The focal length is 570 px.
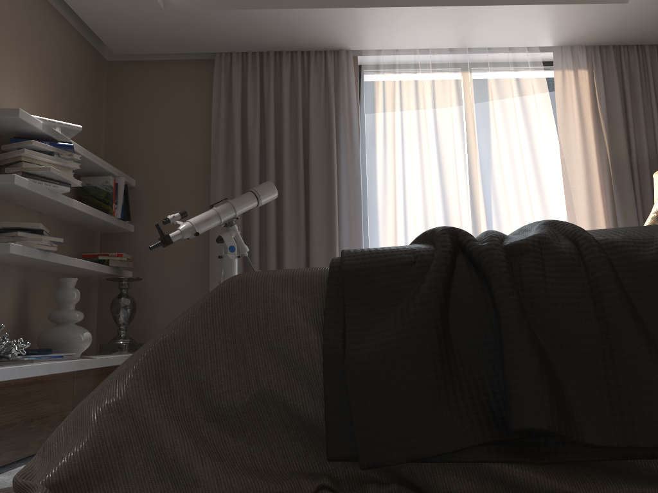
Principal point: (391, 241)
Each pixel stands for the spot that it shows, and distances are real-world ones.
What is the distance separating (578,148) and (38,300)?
3605 millimetres

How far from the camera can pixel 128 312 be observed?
11.7 feet

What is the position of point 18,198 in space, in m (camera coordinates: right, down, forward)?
(-1.92, -0.22, 2.92)

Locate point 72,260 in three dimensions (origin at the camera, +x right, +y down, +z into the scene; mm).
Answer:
(-1766, 108, 3137)

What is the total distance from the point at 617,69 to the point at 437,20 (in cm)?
146

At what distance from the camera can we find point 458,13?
3.69 metres

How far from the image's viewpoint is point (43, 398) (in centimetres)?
244

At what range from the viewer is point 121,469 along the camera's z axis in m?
0.60

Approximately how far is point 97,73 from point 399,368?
13.7 ft

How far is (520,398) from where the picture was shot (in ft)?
1.76

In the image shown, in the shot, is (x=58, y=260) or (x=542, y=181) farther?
(x=542, y=181)

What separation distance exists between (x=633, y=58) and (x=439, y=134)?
159 centimetres

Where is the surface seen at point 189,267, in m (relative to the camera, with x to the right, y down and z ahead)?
(-1.40, 0.18, 3.93)

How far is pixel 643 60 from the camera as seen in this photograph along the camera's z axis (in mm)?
4228

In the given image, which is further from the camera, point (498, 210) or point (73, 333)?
point (498, 210)

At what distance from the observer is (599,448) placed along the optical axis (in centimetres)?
57

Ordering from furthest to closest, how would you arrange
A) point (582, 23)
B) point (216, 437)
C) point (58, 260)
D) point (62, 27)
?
point (582, 23), point (62, 27), point (58, 260), point (216, 437)

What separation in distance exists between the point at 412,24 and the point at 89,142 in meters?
2.33

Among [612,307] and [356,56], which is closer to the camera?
[612,307]

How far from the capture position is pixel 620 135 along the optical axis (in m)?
4.05

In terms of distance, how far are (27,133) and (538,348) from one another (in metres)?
3.16

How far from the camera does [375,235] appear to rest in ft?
13.0

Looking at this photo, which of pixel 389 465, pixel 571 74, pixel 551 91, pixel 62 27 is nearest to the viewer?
pixel 389 465
